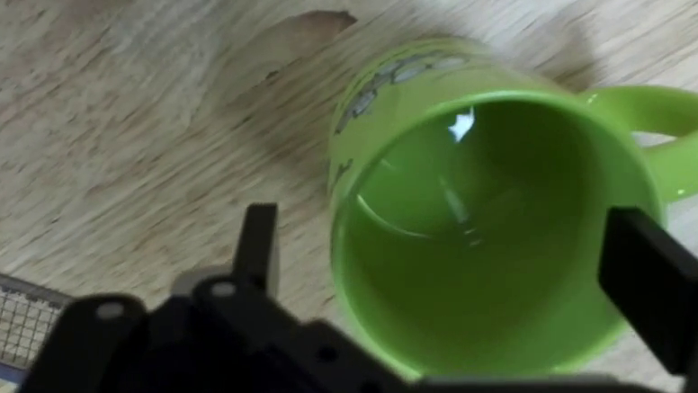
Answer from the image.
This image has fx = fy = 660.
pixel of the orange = can't see any orange
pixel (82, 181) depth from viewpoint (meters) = 0.258
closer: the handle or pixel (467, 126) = handle
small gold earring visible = NO
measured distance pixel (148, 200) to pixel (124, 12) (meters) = 0.074
